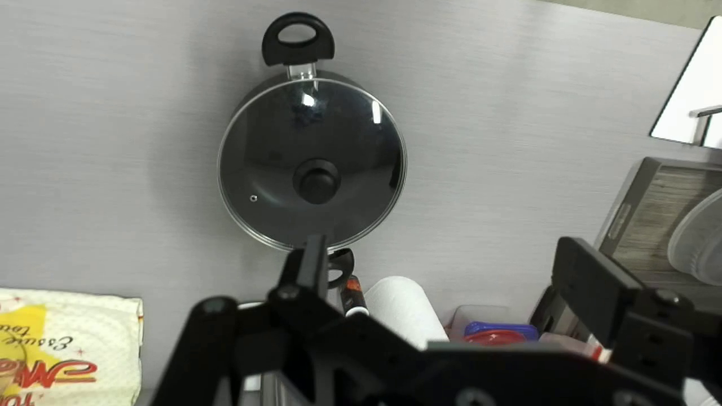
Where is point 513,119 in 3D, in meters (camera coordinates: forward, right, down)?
(0.678, 0.247, -0.140)

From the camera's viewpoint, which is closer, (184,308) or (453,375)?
(453,375)

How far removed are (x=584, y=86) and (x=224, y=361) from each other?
73.6cm

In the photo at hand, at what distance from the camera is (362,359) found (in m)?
0.085

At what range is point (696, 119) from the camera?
2.400ft

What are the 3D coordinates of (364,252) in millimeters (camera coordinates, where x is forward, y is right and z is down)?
(758, 3, 87)

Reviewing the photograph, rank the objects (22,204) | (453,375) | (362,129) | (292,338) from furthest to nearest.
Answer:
(22,204), (362,129), (292,338), (453,375)

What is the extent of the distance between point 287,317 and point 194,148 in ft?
1.877

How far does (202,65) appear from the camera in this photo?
56.5 cm

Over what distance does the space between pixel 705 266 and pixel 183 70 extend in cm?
101.3

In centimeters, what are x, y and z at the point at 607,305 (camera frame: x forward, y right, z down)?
(12.8, 7.6, 3.1)

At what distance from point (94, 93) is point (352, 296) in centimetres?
47.7

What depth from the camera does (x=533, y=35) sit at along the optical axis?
2.031 ft

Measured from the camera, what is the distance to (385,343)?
89 mm

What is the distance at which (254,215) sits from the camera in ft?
1.848

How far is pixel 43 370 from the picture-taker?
77.5cm

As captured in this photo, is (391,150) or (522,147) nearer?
(391,150)

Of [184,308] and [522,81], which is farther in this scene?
[184,308]

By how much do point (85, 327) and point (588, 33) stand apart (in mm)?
975

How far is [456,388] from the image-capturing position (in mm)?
75

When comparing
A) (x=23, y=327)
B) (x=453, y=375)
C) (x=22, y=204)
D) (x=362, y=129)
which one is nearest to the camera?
(x=453, y=375)

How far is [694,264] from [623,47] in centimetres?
49.1

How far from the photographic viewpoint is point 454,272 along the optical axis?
0.818m
